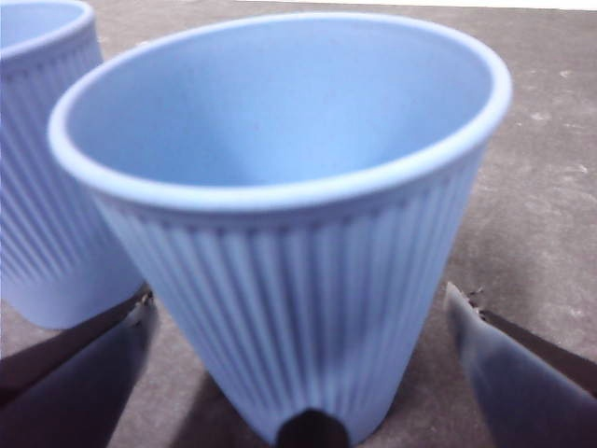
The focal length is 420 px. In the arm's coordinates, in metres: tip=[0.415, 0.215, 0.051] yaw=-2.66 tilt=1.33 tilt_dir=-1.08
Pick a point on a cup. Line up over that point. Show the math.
Cup: pixel (290, 215)
Spot straight below the gripper: (307, 364)
Error right in the image ≈ 0.000 m
Error up in the image ≈ -0.049 m, after correcting for the viewing angle (in raw pixels, the point is above the landing spot)
Image right, in the arm's axes = (cos(yaw), sin(yaw)) = (cos(-2.66), sin(-2.66)) = (-0.886, -0.463)
Image up, in the arm's axes = (-sin(yaw), cos(yaw)) = (0.463, -0.886)
Move = error right × image right + error up × image up = 0.000 × (-0.886, -0.463) + (-0.049) × (0.463, -0.886) = (-0.023, 0.043) m
Goal = tip + move = (0.415, 0.215) + (-0.023, 0.043) = (0.392, 0.258) m
Distance to move = √((-0.023)² + 0.043²) = 0.049 m
Lined up before the move (within 0.02 m)? 0.049 ≥ 0.02, so no
